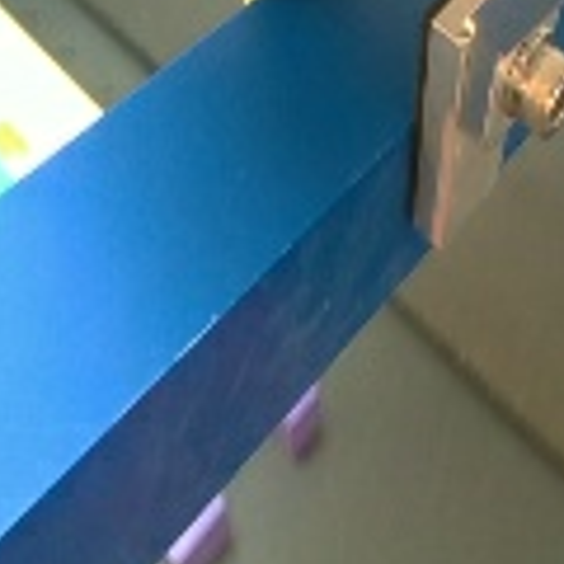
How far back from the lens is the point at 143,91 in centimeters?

12.4

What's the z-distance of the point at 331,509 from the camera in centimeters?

37.2

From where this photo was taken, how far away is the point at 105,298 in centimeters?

10.1

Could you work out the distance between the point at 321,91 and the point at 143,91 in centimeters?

3.0

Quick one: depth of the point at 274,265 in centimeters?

10.5

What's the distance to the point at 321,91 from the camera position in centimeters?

12.2

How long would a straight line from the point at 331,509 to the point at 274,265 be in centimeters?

28.3

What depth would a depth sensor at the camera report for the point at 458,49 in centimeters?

10.2

